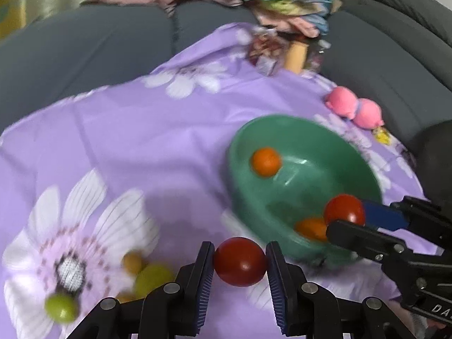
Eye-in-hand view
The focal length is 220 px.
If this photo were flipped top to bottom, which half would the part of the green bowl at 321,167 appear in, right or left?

Right.

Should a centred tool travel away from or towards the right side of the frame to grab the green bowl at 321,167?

Towards.

